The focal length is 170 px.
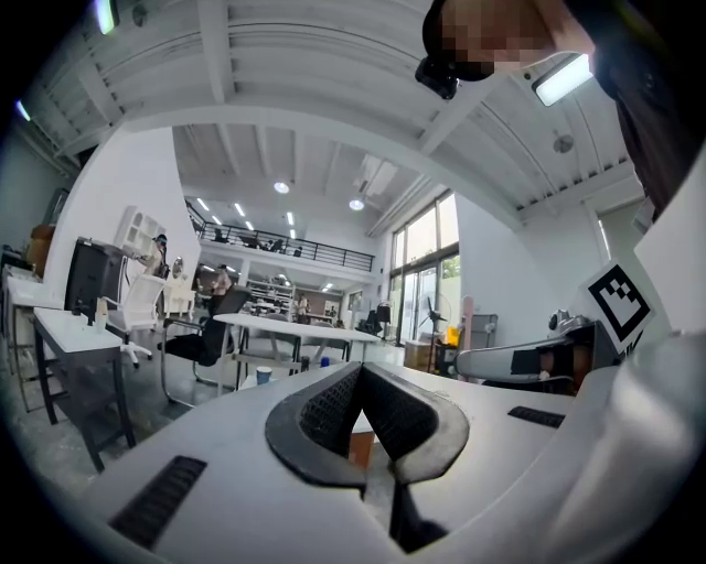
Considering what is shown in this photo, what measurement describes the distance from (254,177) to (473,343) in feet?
28.017

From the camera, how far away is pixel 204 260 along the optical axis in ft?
18.342

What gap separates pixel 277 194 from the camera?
596.3cm

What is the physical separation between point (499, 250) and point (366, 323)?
14.261 feet

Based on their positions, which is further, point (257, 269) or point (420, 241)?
point (257, 269)

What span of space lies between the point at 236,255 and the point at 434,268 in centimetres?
677.3

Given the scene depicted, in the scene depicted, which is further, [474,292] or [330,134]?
[474,292]

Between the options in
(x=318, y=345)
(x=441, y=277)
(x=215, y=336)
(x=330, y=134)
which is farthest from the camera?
(x=441, y=277)

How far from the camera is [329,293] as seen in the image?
6724 millimetres

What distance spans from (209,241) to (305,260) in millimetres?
4033

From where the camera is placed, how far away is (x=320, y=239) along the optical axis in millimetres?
6650

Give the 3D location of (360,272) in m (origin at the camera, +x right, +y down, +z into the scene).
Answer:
(0.231, -0.283, 6.674)

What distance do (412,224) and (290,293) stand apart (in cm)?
506.6

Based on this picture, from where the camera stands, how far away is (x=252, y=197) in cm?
572.9

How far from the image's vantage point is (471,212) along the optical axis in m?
2.742

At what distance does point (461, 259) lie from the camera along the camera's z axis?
9.399 feet

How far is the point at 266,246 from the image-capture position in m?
6.144

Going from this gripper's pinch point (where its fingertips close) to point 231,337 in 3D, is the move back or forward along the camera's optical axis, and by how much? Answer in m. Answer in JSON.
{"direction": "forward", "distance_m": 1.114}

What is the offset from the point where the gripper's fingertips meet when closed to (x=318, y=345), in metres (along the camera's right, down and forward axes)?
(-0.372, 0.610, 1.479)

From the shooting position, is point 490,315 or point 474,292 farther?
point 474,292

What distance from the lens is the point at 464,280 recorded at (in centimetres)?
271.0

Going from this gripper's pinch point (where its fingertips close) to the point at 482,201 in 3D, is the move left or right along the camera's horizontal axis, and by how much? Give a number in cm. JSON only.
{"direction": "right", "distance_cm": 148.2}

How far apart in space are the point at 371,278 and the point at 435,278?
308.0 cm

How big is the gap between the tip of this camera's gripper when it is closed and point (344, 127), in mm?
1599

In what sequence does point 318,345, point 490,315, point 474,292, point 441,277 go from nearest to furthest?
1. point 318,345
2. point 490,315
3. point 474,292
4. point 441,277

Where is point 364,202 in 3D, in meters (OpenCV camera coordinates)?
(0.382, -2.929, 5.927)

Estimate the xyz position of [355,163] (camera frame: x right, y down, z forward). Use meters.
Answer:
(0.044, -3.835, 4.834)
